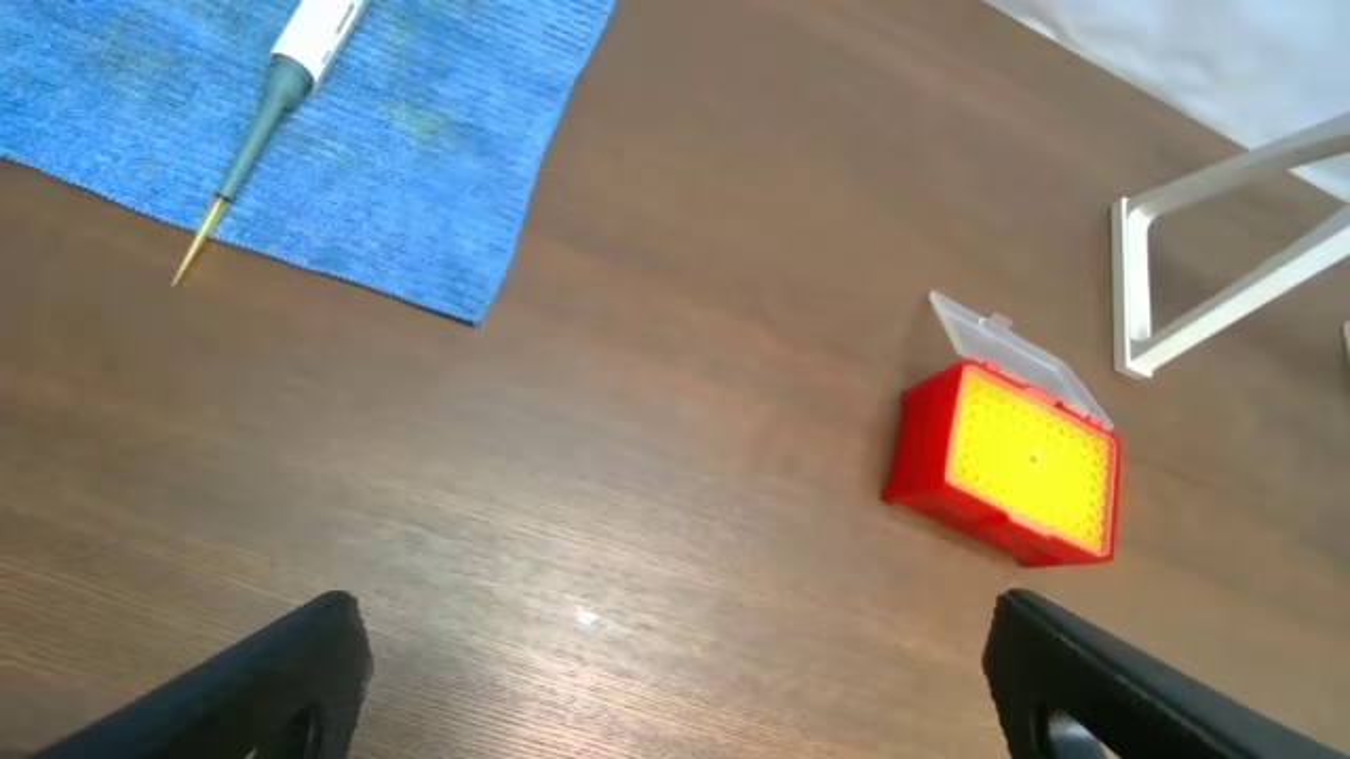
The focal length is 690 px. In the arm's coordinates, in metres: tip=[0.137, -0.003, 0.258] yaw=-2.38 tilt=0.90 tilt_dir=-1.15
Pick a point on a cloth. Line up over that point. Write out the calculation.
Cloth: pixel (382, 201)
Spot straight below the gripper: (479, 632)
Error right in the image ≈ -0.081 m
Error up in the image ≈ 0.221 m
Image right, in the arm's axes = (cos(yaw), sin(yaw)) = (cos(-2.38), sin(-2.38)) = (-0.724, -0.690)
Image up, in the arm's axes = (-sin(yaw), cos(yaw)) = (0.690, -0.724)
Move = error right * image right + error up * image up = -0.081 * (-0.724, -0.690) + 0.221 * (0.690, -0.724) = (0.211, -0.104) m
Goal = tip + move = (0.137, -0.003) + (0.211, -0.104) = (0.348, -0.107) m
Distance to move = sqrt(0.211^2 + (-0.104)^2) = 0.235 m
Lined up before moving (within 0.02 m)? 0.235 >= 0.02, so no
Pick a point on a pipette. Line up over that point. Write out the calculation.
Pipette: pixel (306, 34)
Spot straight below the gripper: (479, 632)
Error right in the image ≈ -0.135 m
Error up in the image ≈ 0.302 m
Image right, in the arm's axes = (cos(yaw), sin(yaw)) = (cos(-2.38), sin(-2.38)) = (-0.724, -0.690)
Image up, in the arm's axes = (-sin(yaw), cos(yaw)) = (0.690, -0.724)
Move = error right * image right + error up * image up = -0.135 * (-0.724, -0.690) + 0.302 * (0.690, -0.724) = (0.306, -0.125) m
Goal = tip + move = (0.137, -0.003) + (0.306, -0.125) = (0.443, -0.128) m
Distance to move = sqrt(0.306^2 + (-0.125)^2) = 0.331 m
Lined up before moving (within 0.02 m)? 0.331 >= 0.02, so no
